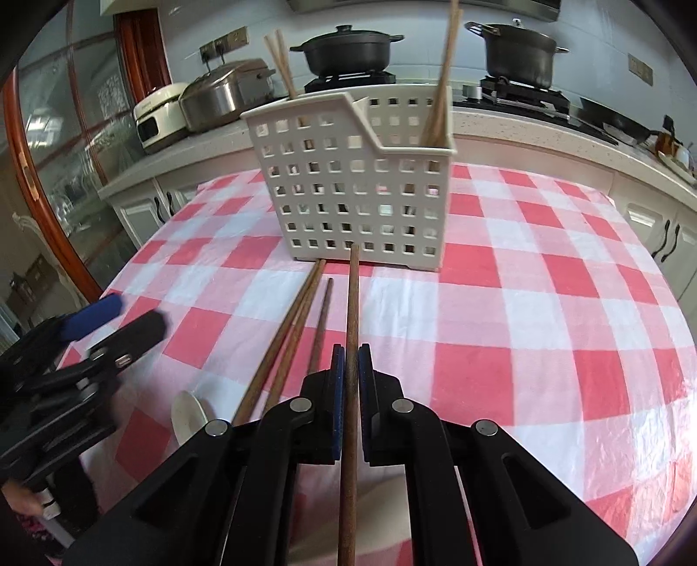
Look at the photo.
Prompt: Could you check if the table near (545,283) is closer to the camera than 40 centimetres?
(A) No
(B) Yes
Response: B

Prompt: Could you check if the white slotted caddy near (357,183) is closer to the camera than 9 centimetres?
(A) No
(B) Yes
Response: A

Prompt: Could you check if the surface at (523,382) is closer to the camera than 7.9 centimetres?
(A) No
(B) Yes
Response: A

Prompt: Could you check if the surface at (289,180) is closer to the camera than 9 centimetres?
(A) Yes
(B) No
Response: B

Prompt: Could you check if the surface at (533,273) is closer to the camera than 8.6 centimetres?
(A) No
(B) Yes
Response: A

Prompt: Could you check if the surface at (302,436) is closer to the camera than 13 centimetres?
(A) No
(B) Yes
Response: B

